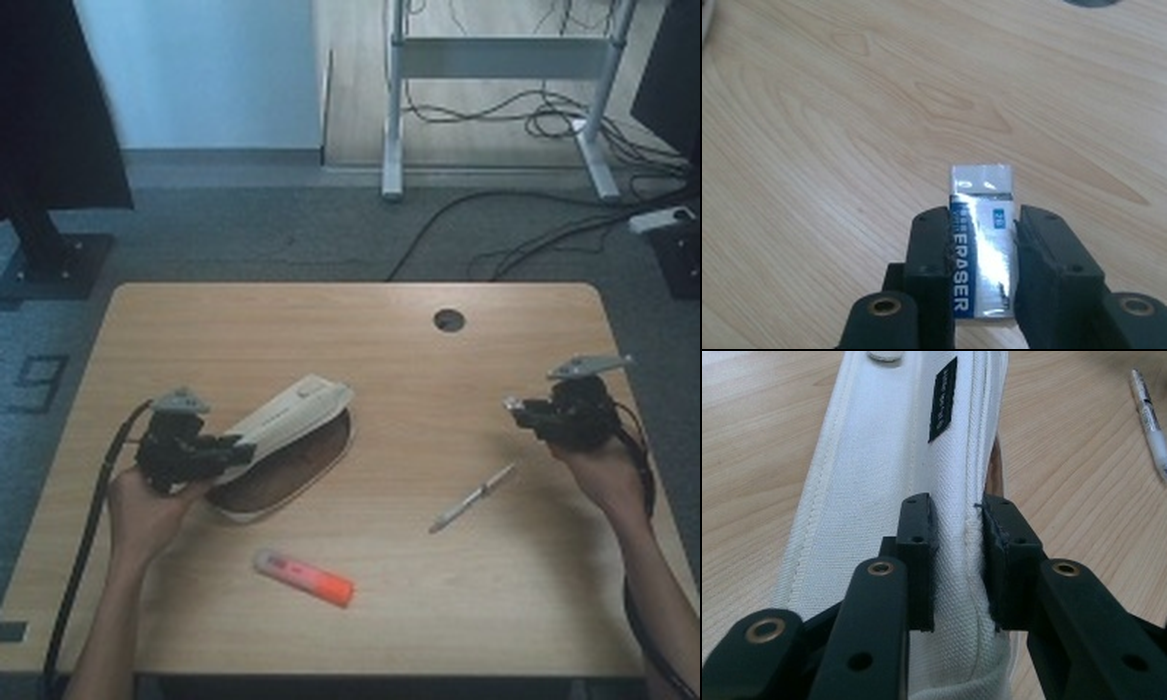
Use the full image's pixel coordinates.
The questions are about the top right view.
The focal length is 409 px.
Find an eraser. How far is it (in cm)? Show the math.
Position in the image: (980, 246)
Endpoints: (983, 165), (983, 319)
Span in pixels = 319 − 165 = 154 px
True span ≈ 3.6 cm
Depth = focal length × true span ÷ span in pixels = 409 × 3.6 ÷ 154 = 9.6 cm
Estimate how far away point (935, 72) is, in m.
0.226
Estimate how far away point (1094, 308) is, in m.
0.073
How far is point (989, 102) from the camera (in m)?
0.214
